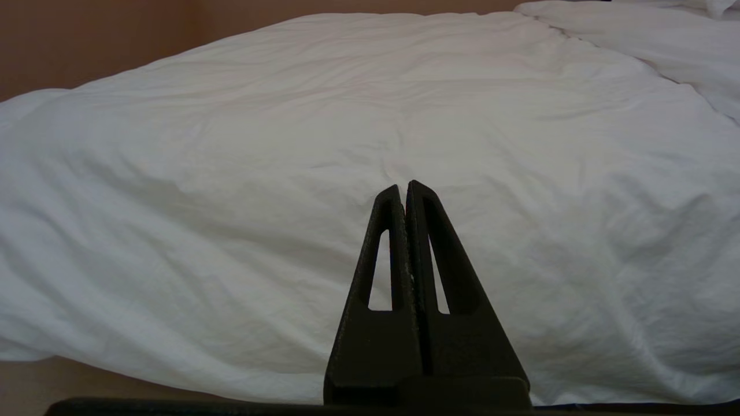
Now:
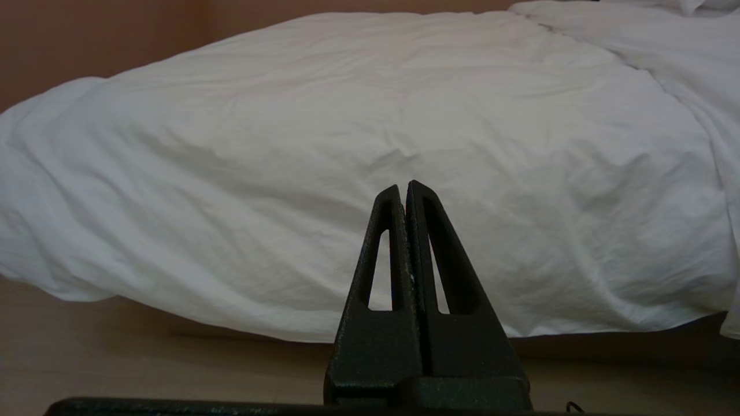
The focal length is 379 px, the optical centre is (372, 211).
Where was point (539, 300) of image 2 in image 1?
[568, 367]
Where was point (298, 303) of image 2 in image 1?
[278, 366]
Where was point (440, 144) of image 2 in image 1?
[449, 179]
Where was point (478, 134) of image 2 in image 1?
[495, 167]
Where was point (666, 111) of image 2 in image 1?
[724, 138]
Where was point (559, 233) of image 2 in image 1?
[596, 291]
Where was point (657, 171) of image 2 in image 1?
[719, 216]
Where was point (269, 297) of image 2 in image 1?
[243, 359]
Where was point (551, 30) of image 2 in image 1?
[564, 33]
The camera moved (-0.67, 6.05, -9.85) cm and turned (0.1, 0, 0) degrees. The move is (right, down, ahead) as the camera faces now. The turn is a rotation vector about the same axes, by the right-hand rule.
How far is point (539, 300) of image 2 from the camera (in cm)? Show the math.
Same point in image 1: (568, 367)
Lens distortion: small
With the camera's turn undone = (568, 367) rotated by (-0.1, 0, 0) degrees = (568, 368)
Shift in y = 368 - 300 = 68 px
Pixels from centre = 368 - 211 = 157 px
Depth = (focal length × move down - pixels from centre × move ahead) / shift = (379 × 6.05 - 157 × (-9.85)) / 68 = (2292.95 - (-1546.45)) / 68 = 3839.4 / 68 = 56.5 cm
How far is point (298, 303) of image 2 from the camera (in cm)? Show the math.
Same point in image 1: (278, 366)
Lens distortion: small
With the camera's turn undone = (278, 366) rotated by (-0.1, 0, 0) degrees = (278, 367)
Shift in y = 367 - 303 = 64 px
Pixels from centre = 367 - 211 = 156 px
Depth = (focal length × move down - pixels from centre × move ahead) / shift = (379 × 6.05 - 156 × (-9.85)) / 64 = (2292.95 - (-1536.6)) / 64 = 3829.55 / 64 = 59.8 cm
